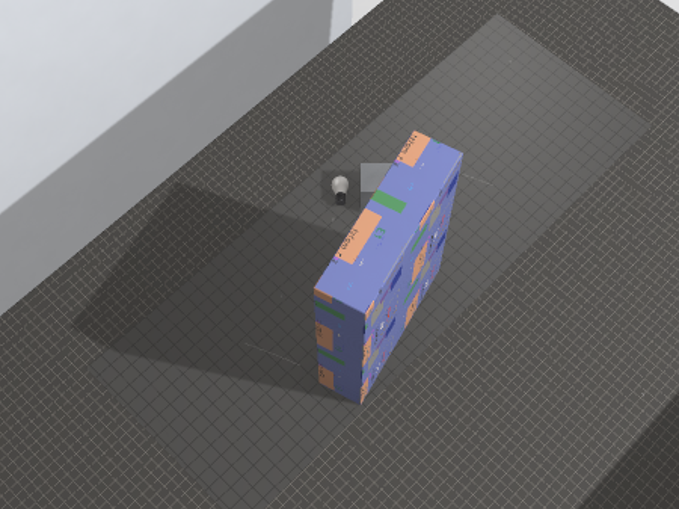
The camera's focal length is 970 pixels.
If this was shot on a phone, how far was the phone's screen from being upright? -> Roughly 63°.
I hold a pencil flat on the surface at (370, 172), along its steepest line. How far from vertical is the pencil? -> Roughly 90°.
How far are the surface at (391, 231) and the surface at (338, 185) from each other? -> Roughly 0.293 m.
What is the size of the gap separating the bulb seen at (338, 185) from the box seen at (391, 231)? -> Roughly 0.084 m.
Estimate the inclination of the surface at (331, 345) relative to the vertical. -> Roughly 0°.
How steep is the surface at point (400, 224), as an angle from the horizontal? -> Roughly 0°.
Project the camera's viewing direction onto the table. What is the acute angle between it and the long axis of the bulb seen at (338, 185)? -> Roughly 2°.
